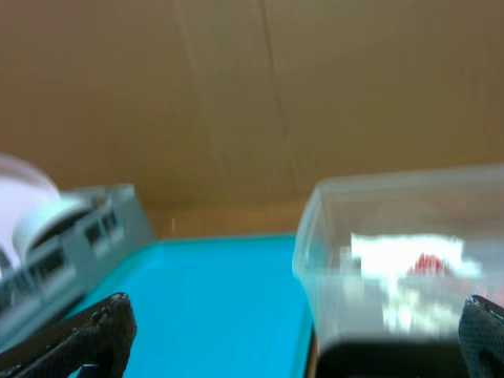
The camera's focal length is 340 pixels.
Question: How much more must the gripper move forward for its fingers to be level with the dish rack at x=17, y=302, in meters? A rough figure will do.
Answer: 0.21 meters

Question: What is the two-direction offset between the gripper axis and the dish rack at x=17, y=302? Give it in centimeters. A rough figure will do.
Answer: left by 31 centimeters, then down by 20 centimeters

